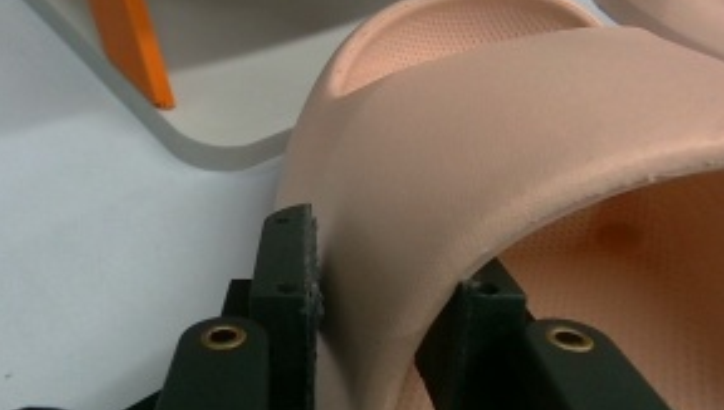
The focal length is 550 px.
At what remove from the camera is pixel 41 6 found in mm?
230

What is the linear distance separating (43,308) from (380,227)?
0.353 feet

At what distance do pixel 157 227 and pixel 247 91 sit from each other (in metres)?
0.076

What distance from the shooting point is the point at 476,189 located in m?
0.078

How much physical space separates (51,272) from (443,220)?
0.125 metres

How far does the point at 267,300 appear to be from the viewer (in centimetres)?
7.3

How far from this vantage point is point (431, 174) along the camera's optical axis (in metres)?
0.085

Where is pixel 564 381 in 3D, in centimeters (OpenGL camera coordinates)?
(2.3, -2.0, -6.3)

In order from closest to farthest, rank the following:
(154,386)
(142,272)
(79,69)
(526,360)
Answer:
(526,360) < (154,386) < (142,272) < (79,69)

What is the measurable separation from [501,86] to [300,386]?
5.7 cm

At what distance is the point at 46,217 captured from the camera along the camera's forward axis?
0.162 m

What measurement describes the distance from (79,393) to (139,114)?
11.1 centimetres

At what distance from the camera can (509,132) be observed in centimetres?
8.3

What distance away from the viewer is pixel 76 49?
0.221 m

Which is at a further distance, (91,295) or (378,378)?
(91,295)

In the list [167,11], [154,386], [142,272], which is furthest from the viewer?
[167,11]

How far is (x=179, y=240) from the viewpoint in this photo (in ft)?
0.560

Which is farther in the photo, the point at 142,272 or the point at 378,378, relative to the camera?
the point at 142,272

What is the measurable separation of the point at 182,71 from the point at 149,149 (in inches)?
1.63

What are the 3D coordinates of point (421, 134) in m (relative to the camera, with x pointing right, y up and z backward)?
(0.010, 0.012, -0.092)

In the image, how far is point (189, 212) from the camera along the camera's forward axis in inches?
7.10

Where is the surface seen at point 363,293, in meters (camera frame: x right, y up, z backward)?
(0.000, -0.014, -0.085)

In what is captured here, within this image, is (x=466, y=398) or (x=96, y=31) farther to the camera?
(x=96, y=31)
